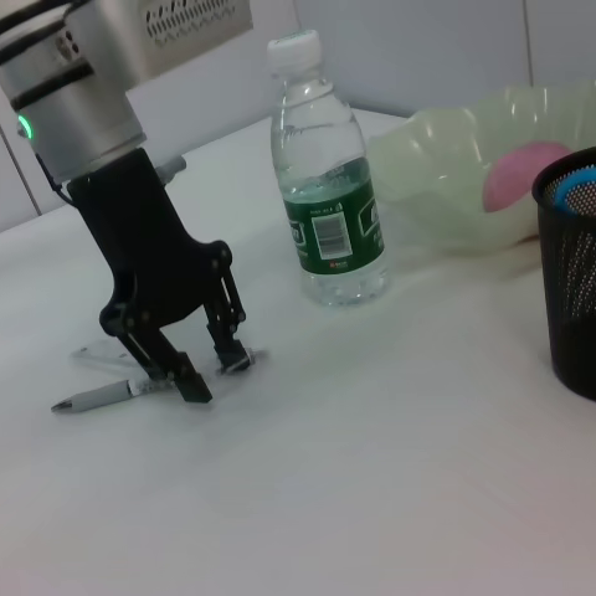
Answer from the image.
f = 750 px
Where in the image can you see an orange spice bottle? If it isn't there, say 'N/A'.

N/A

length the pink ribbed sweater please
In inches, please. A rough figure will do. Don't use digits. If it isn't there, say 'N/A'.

N/A

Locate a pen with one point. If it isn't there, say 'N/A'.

(102, 396)

